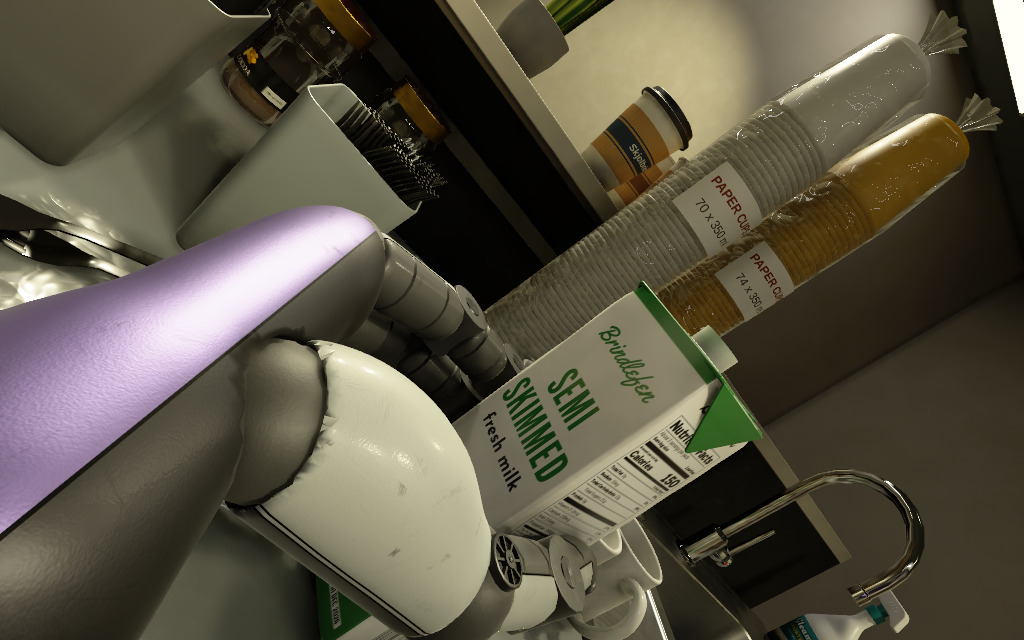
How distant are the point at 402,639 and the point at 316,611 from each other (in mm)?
48

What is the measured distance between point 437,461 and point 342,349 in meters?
0.037

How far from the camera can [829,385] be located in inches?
106.84

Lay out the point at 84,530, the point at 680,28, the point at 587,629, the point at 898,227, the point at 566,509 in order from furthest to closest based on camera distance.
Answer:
the point at 898,227
the point at 680,28
the point at 587,629
the point at 566,509
the point at 84,530

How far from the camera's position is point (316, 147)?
1.099ft

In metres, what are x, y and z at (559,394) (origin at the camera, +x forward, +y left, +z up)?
(0.250, -0.022, -0.034)

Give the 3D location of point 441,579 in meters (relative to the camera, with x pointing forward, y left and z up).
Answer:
(0.144, 0.019, -0.068)

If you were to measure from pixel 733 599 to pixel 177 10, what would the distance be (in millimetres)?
1291

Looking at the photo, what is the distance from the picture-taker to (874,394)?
2554 millimetres

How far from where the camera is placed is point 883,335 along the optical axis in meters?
2.598

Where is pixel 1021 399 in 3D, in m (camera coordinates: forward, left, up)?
(2.162, -2.018, -0.315)

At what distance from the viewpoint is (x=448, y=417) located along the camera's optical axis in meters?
0.315

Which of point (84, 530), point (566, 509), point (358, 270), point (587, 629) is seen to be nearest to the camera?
point (84, 530)

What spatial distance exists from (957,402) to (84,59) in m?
2.954

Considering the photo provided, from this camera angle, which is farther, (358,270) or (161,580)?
(358,270)

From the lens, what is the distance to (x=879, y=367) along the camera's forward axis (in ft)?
8.637

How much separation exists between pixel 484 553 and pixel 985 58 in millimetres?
2664

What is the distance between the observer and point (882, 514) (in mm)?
2188

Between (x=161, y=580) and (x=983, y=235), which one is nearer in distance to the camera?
(x=161, y=580)

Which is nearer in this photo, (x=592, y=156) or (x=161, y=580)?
(x=161, y=580)

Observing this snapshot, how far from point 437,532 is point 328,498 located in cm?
3.1

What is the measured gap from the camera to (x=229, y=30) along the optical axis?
30.9cm

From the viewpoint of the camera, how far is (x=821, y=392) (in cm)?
273.0
